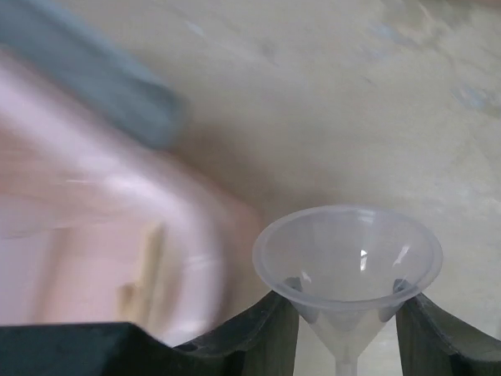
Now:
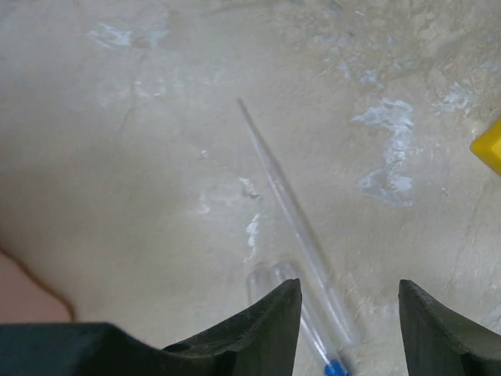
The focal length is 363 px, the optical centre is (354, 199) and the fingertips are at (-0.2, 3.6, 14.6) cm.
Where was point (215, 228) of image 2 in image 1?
[490, 274]
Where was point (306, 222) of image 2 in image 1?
out of view
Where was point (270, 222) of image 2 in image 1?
out of view
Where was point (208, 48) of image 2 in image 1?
out of view
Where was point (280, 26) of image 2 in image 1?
out of view
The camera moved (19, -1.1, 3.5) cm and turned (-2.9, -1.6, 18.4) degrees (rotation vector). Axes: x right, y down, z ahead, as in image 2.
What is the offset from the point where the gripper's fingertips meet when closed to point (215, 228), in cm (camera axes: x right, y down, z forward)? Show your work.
Match in image 1: (490, 274)
Lens distortion: small
Corrected for the turn = (490, 274) rotated by (2.9, 1.6, -18.4) degrees = (515, 208)
Parallax in x = 515 - 215 = 300 px
Pixels from centre = 515 - 354 = 161 px
Depth = (focal length × move right - pixels from centre × move ahead) / parallax = (363 × 19 - 161 × 3.5) / 300 = (6897 - 563.5) / 300 = 6333.5 / 300 = 21.1 cm
Right of the camera = (x - centre x) × depth / focal length = (215 - 354) × 21.1 / 363 = -8.1 cm
Down from the camera = (y - centre y) × depth / focal length = (228 - 199) × 21.1 / 363 = 1.7 cm
From the fingertips = (right, down, depth) - fingertips = (-8.1, 1.7, 21.1) - (-0.2, 3.6, 14.6) = (-7.9, -1.9, 6.5) cm
Between the fingers? no
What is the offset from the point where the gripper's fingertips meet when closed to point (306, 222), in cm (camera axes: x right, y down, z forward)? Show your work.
Match in image 1: out of view, so can't triangulate
Depth by eye ≈ 20.6 cm
Right of the camera = (x - centre x) × depth / focal length = (306 - 354) × 20.6 / 363 = -2.7 cm
Down from the camera = (y - centre y) × depth / focal length = (222 - 199) × 20.6 / 363 = 1.3 cm
From the fingertips = (right, down, depth) - fingertips = (-2.7, 1.3, 20.6) - (-0.2, 3.6, 14.6) = (-2.5, -2.3, 6.0) cm
Between the fingers? no
